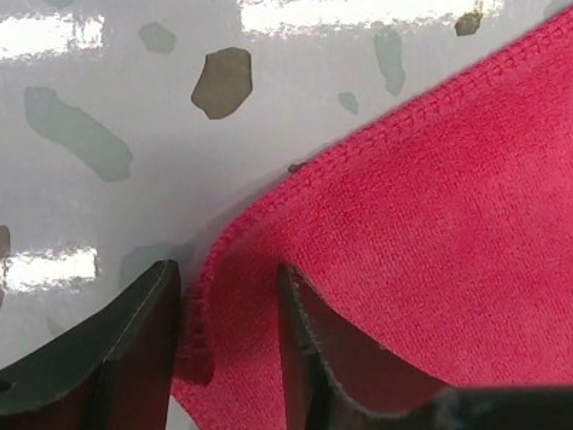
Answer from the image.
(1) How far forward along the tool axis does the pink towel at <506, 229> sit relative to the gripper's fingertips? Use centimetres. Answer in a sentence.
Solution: Along where the gripper points, the separation between its tips and the pink towel at <506, 229> is 1.4 centimetres.
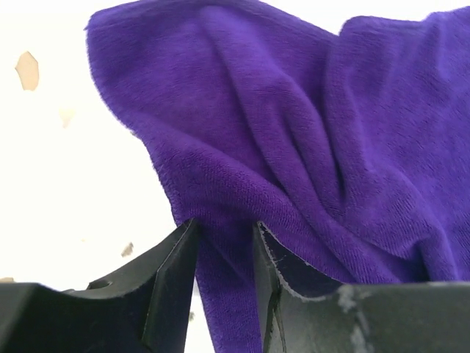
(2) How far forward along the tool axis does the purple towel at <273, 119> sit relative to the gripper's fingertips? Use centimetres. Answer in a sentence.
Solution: Along where the gripper points, the separation between its tips and the purple towel at <273, 119> is 3.5 centimetres.
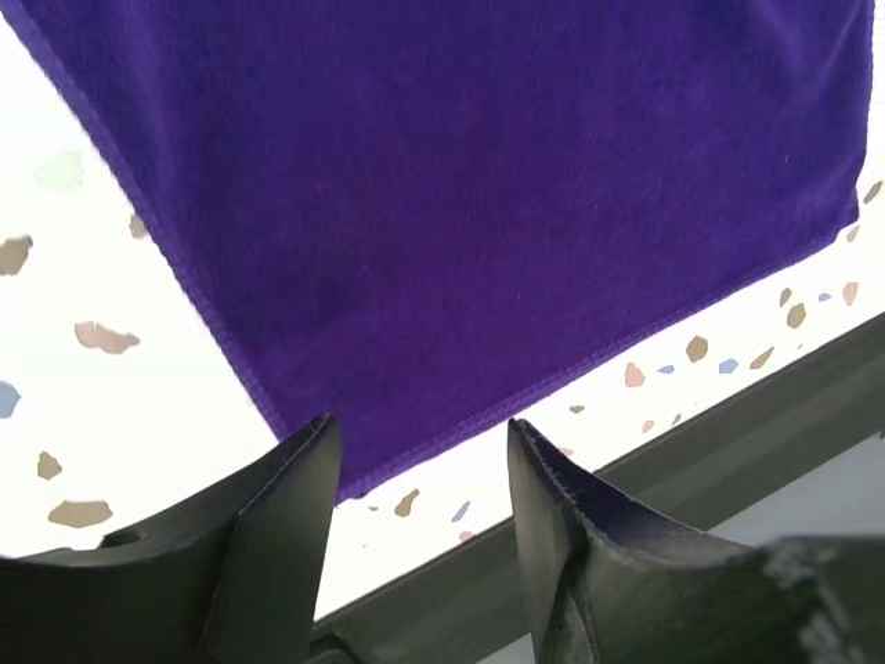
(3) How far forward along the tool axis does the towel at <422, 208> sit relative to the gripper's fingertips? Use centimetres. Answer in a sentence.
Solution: Along where the gripper points, the separation between its tips and the towel at <422, 208> is 8.5 centimetres.
